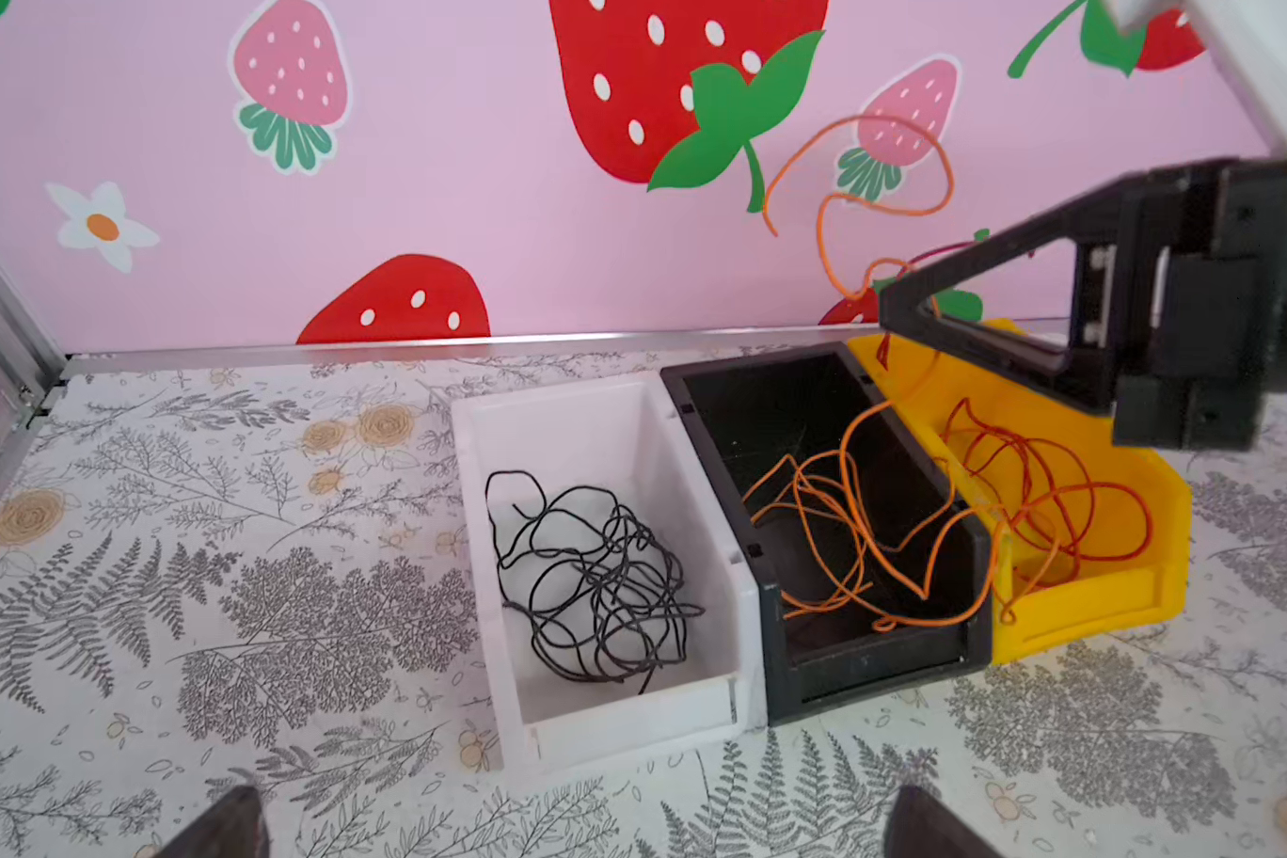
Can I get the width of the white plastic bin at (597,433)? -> To grasp the white plastic bin at (597,433), the gripper must open about 120 millimeters.
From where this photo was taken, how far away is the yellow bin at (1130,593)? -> The distance from the camera to the yellow bin at (1130,593) is 333 millimeters.
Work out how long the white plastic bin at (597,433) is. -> Taking its longest dimension, the white plastic bin at (597,433) measures about 182 millimeters.
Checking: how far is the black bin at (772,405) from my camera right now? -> The camera depth at the black bin at (772,405) is 401 millimeters.
